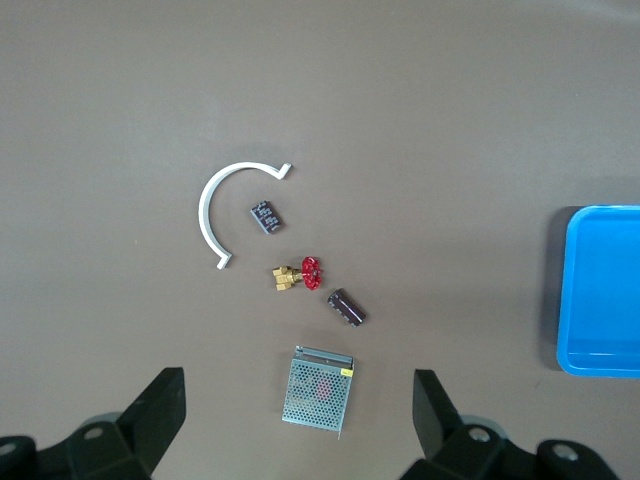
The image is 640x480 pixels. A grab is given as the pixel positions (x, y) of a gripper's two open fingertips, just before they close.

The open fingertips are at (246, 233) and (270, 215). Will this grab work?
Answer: No

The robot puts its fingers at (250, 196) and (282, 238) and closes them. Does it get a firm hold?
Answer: Yes

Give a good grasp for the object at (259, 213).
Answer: [[255, 225], [279, 207]]

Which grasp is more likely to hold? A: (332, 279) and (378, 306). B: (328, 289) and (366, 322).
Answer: B

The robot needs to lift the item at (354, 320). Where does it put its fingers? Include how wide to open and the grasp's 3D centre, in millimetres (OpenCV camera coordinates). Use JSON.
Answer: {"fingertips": [[337, 316], [356, 296]], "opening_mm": 45, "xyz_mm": [38, 101, 630]}

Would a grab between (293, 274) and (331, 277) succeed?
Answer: Yes

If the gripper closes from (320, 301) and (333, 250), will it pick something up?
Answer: No

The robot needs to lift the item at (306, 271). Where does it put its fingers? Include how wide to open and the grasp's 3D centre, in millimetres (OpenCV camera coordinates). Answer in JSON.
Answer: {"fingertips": [[298, 272], [325, 270]], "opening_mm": 44, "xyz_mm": [-18, 43, 615]}

